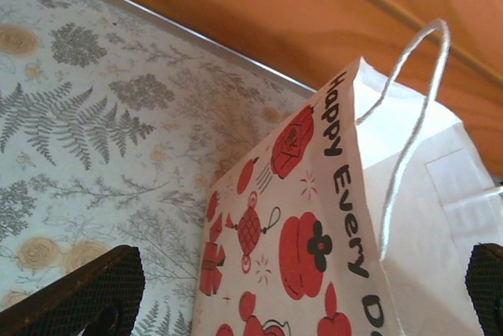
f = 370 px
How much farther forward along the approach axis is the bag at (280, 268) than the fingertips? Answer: 11.5 cm
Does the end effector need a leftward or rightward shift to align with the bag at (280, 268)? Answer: Left
